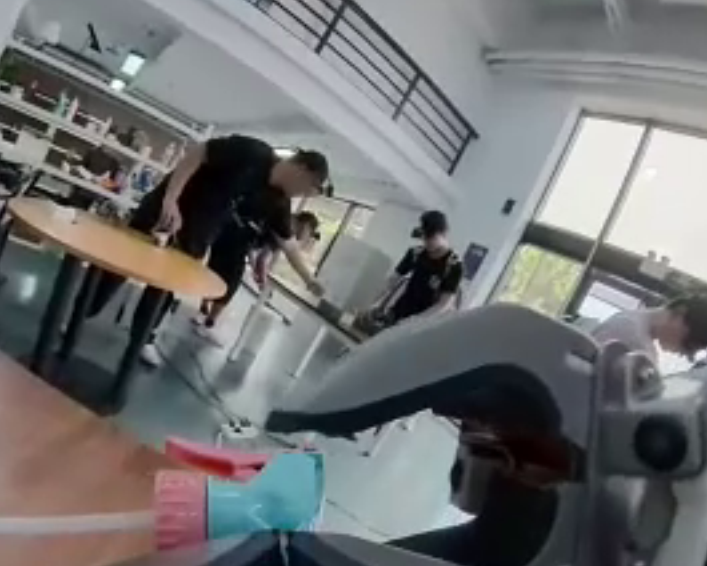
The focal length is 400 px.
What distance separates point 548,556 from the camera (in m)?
0.109

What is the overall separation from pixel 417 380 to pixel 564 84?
5825 millimetres

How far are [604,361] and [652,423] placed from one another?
25 millimetres

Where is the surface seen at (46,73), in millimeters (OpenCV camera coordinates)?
(-2455, -1854, 2626)

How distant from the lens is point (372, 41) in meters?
4.079

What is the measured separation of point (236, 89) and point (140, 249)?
310.8 cm

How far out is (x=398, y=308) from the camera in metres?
2.881

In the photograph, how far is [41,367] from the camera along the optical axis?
50.69 inches

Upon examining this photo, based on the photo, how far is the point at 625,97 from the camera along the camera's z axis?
13.583 feet

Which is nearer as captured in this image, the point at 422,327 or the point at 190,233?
the point at 422,327

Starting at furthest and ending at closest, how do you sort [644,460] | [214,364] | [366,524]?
1. [214,364]
2. [366,524]
3. [644,460]

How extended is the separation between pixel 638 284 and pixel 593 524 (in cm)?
462.7

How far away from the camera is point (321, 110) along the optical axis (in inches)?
151.50

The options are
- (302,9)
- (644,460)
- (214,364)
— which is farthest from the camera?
(302,9)

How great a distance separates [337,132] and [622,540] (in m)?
4.279

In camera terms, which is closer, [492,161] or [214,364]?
[214,364]

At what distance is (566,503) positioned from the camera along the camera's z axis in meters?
0.115

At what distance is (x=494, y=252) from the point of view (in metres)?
4.701

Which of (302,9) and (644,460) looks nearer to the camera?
(644,460)

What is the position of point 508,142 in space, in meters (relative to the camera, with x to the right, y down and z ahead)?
(1.960, -1.767, 5.000)

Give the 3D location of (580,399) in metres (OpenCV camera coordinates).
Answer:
(0.075, 0.036, 0.123)

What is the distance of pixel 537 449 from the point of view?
130mm

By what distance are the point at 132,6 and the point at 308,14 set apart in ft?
5.396
